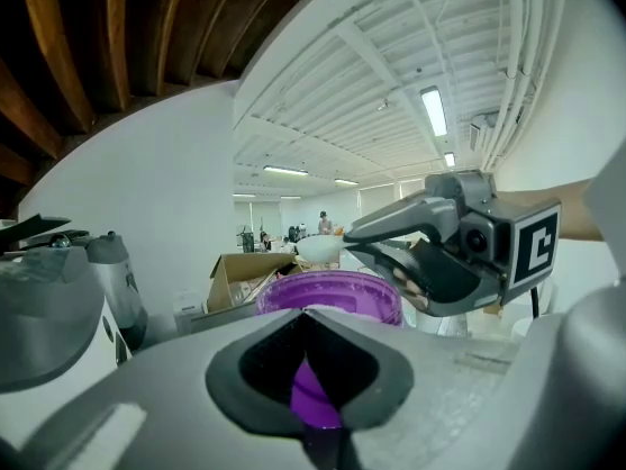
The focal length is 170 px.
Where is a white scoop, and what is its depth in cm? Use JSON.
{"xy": [319, 249], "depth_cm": 17.1}
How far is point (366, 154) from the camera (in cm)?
356.7
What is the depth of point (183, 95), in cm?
99.0
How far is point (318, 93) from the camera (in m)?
1.700
